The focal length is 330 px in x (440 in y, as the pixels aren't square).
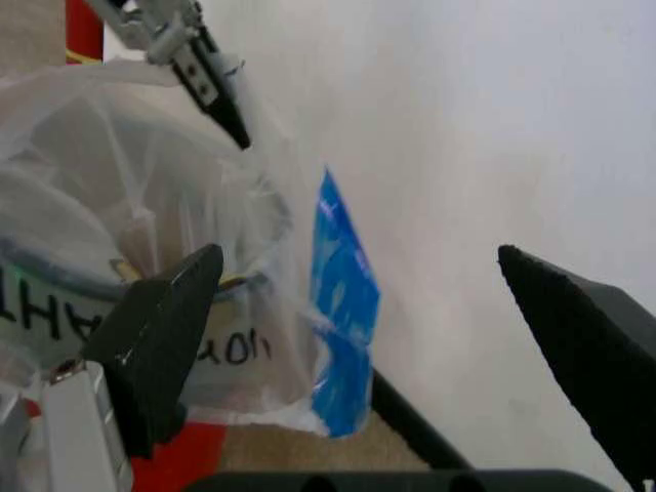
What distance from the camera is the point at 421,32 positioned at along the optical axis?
434 millimetres

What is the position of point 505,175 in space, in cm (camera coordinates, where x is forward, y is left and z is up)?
(40.4, -22.1, 6.7)

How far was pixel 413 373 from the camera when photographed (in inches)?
20.23

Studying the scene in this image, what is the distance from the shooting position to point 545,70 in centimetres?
36.7

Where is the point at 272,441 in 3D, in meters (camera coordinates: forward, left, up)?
(0.460, 0.073, -0.200)

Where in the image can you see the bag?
[154,236]

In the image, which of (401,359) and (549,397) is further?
(401,359)

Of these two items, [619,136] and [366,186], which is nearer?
[619,136]

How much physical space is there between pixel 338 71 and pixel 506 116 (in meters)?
0.243

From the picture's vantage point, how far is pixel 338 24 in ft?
1.634

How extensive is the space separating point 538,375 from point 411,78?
33.3 centimetres

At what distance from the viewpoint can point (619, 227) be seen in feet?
1.155

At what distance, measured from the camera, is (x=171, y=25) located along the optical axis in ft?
0.714

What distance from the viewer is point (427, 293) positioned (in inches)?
18.97

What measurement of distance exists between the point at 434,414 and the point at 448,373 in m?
0.059

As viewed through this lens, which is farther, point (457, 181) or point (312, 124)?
point (312, 124)

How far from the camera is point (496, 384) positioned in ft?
1.469

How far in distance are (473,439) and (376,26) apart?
0.463 meters
